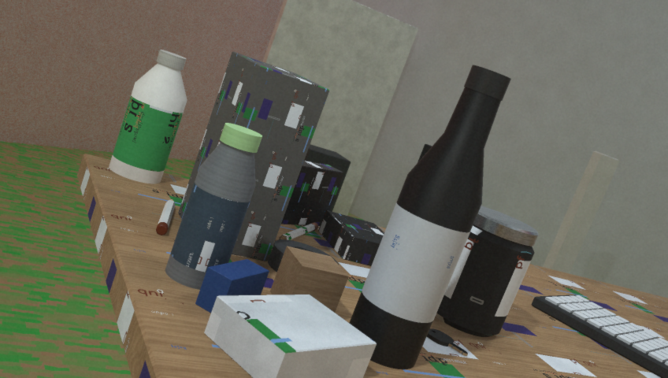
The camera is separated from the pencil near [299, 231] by 77.6 centimetres.
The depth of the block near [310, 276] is 54.7 centimetres.
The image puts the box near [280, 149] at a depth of 62.8 centimetres.
